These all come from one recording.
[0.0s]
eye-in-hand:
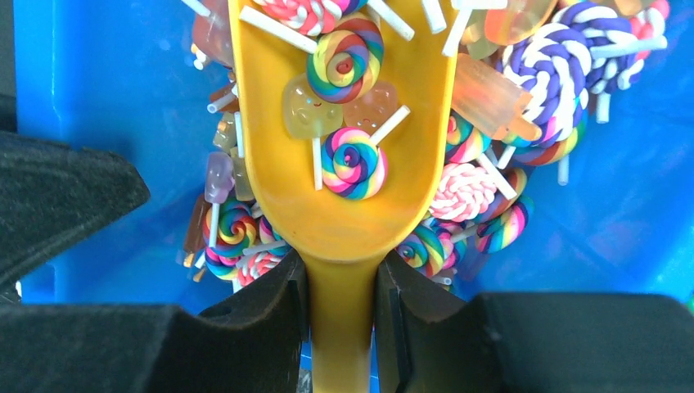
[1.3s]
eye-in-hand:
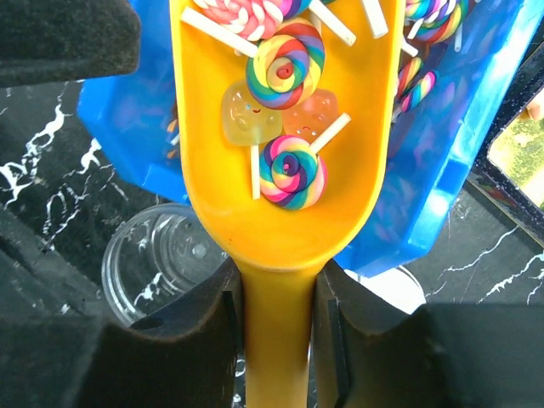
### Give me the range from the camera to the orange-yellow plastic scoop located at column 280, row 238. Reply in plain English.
The camera sees the orange-yellow plastic scoop located at column 280, row 238 at a depth of 11.8 cm.

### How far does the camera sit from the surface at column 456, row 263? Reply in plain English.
The estimated depth of the surface at column 456, row 263 from the camera is 25.4 cm.

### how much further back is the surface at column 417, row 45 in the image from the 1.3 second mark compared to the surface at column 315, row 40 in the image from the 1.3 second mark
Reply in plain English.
Along the depth axis, the surface at column 417, row 45 in the image from the 1.3 second mark lies beyond the surface at column 315, row 40 in the image from the 1.3 second mark by 7.3 cm.

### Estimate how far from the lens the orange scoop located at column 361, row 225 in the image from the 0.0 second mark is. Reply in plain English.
From where the picture was taken, the orange scoop located at column 361, row 225 in the image from the 0.0 second mark is about 11.9 cm away.

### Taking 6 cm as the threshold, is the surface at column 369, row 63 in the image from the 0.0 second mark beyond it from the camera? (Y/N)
Y

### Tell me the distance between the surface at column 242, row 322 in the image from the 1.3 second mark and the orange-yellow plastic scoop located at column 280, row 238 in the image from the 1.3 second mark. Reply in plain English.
The 3D distance between the surface at column 242, row 322 in the image from the 1.3 second mark and the orange-yellow plastic scoop located at column 280, row 238 in the image from the 1.3 second mark comes to 2.9 cm.

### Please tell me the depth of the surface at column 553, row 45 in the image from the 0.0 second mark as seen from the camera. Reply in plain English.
The camera sees the surface at column 553, row 45 in the image from the 0.0 second mark at a depth of 10.1 cm.

